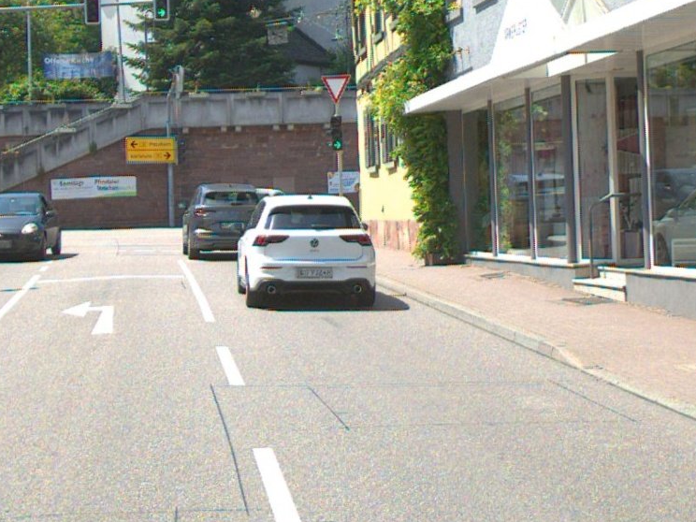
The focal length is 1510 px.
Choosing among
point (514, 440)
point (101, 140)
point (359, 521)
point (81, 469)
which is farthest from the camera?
point (101, 140)

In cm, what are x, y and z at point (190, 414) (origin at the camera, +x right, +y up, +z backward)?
(-111, -103, -1069)

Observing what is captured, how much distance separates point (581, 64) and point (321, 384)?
26.4 ft

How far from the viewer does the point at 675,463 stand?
8.66 meters

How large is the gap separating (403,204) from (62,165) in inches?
1293

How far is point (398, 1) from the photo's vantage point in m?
26.3

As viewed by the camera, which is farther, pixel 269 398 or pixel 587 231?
pixel 587 231

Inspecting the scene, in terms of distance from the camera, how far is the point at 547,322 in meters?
16.3

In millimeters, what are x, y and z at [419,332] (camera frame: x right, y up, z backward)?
(789, -749, -16725)

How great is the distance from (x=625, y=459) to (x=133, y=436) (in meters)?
3.14

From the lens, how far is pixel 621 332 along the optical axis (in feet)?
48.7

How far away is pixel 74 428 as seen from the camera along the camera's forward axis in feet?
32.7

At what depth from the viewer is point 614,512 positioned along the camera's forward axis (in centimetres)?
737

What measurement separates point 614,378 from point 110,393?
4086 millimetres

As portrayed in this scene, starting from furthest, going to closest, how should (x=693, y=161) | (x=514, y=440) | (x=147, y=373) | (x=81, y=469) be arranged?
(x=693, y=161) → (x=147, y=373) → (x=514, y=440) → (x=81, y=469)

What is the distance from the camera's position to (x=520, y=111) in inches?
1030

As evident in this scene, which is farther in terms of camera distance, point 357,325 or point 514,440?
point 357,325

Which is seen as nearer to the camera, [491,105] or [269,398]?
[269,398]

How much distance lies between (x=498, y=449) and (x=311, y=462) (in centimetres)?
119

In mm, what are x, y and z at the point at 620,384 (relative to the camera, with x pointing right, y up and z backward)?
(2196, -944, -12167)

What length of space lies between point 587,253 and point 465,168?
6.44 meters

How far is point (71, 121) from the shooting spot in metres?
65.5

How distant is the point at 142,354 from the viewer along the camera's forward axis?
14.5m
